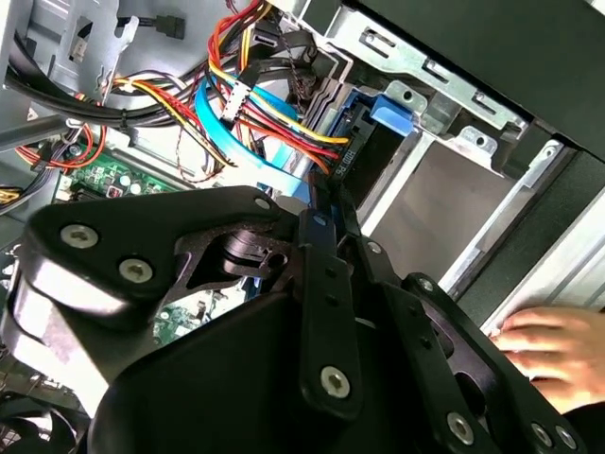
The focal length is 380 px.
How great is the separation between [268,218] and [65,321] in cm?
5.7

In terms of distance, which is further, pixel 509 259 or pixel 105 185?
pixel 105 185

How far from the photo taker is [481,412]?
0.09m

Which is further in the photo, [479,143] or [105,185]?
[105,185]

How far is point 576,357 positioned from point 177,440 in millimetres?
408

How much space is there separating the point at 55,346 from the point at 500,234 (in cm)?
15.5

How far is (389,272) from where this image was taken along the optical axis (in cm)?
11.7

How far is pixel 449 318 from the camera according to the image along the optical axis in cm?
10.9

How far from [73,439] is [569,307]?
470mm

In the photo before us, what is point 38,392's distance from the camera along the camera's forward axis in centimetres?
32.3

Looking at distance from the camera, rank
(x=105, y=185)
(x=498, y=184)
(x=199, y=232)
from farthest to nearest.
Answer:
(x=105, y=185)
(x=498, y=184)
(x=199, y=232)

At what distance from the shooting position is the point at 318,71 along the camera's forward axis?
25.0 centimetres

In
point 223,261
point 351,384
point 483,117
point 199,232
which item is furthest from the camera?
point 483,117

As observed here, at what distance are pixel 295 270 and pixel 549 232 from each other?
0.11 meters

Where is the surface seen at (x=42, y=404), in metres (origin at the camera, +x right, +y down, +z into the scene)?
(-0.222, 0.153, 0.317)

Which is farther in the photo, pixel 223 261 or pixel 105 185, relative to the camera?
pixel 105 185

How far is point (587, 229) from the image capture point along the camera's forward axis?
13.51 inches

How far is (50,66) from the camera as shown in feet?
0.86

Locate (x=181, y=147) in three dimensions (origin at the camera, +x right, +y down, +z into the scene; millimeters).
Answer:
(-94, -62, 295)

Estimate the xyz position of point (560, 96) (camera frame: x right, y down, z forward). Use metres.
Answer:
(0.090, -0.045, 0.129)

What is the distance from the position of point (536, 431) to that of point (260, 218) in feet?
0.27

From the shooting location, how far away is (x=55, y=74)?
0.22 meters

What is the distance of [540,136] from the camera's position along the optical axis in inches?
5.45
